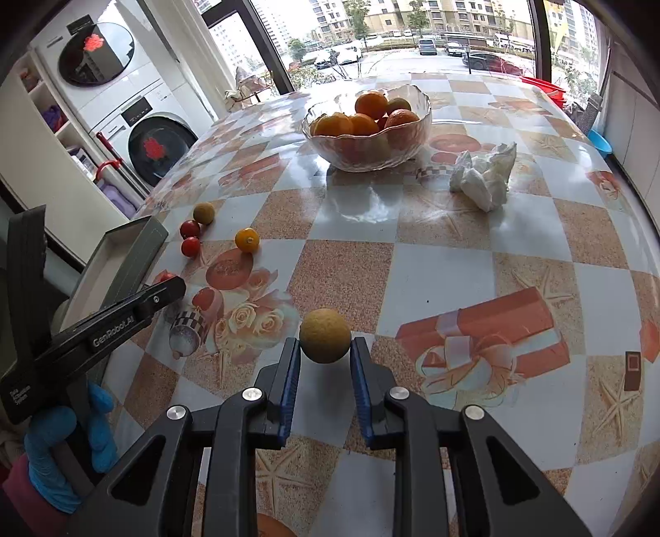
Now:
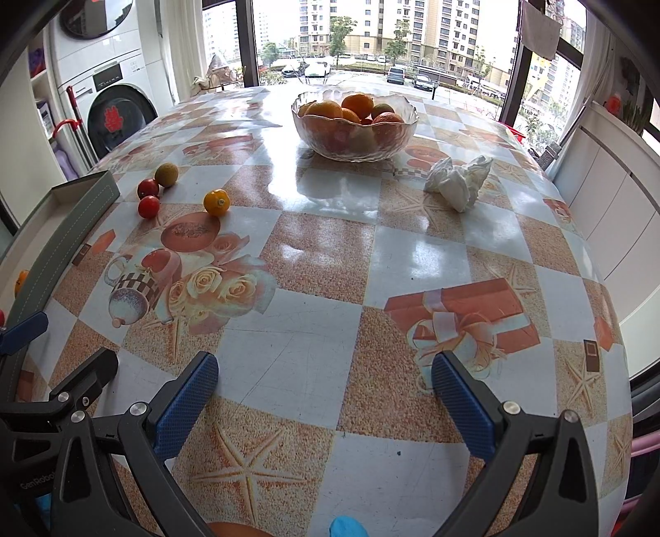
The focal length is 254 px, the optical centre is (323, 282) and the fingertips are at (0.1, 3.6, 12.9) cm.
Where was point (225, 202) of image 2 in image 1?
[254, 239]
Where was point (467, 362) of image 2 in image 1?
[479, 389]
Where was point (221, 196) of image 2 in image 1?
[249, 235]
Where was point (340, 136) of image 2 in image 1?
[352, 150]
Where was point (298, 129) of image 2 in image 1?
[314, 148]
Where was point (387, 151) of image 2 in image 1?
[405, 154]
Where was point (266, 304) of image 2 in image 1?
[291, 337]
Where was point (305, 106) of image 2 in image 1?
[314, 123]
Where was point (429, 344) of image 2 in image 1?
[438, 372]
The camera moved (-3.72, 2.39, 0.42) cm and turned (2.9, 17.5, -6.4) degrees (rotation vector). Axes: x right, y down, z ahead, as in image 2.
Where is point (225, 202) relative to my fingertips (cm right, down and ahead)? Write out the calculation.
In image 1: (254, 239)
Lens distortion: too large to triangulate
Estimated depth ≈ 16.8 cm
Right of the camera ≈ -7.1 cm
Down from the camera ≈ -5.8 cm
From the fingertips = (right, down, depth) - fingertips = (-7.1, -5.8, 16.8) - (0.1, 3.6, 12.9) = (-7.2, -9.4, 3.9) cm
Between the fingers? no
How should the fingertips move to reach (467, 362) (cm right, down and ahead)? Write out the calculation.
In image 1: (479, 389)
Lens distortion: significant, but it mostly cancels in the depth
Without the rotation = (479, 389) rotated by (-2.9, -17.5, 6.4) degrees = (377, 402)
Parallax in x = 377 - 467 = -90 px
Pixels from centre = 377 - 323 = 54 px
Depth = (focal length · move right - pixels from centre · move ahead) / parallax = (254 · (-3.72) - 54 · 0.42) / (-90) = (-944.88 - 22.68) / (-90) = -967.56 / (-90) = 10.8 cm
Right of the camera ≈ 7.3 cm
Down from the camera ≈ 4.0 cm
From the fingertips = (right, down, depth) - fingertips = (7.3, 4.0, 10.8) - (0.1, 3.6, 12.9) = (7.2, 0.4, -2.1) cm
Between the fingers? no
